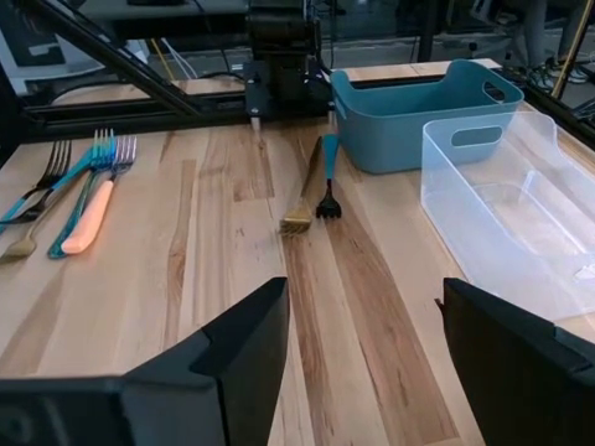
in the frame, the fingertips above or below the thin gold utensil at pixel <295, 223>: Below.
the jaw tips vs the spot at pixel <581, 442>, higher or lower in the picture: Higher.
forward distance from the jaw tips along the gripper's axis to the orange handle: 236 millimeters.
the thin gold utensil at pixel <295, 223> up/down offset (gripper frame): Down by 83 millimeters.
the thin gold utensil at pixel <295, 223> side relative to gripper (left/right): Left.
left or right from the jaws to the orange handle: Left.
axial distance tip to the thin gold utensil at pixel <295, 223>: 270 millimeters.
